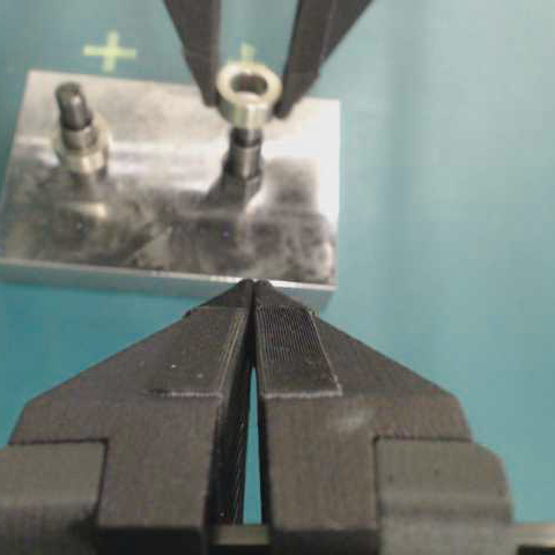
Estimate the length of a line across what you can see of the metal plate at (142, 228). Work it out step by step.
Real span ≈ 14.9 cm
Opposite edges: (7, 174), (338, 203)
Span in pixels = √((338 − 7)² + (203 − 174)²) = 332 px
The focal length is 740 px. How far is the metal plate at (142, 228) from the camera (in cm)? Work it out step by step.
Distance from the camera = focal length × real span ÷ span in pixels = 740 × 14.9 ÷ 332 = 33.2 cm
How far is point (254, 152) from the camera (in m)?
0.304
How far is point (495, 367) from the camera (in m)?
0.338
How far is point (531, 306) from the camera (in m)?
0.352
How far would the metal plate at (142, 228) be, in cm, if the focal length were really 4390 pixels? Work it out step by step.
Distance from the camera = focal length × real span ÷ span in pixels = 4390 × 14.9 ÷ 332 = 197.0 cm
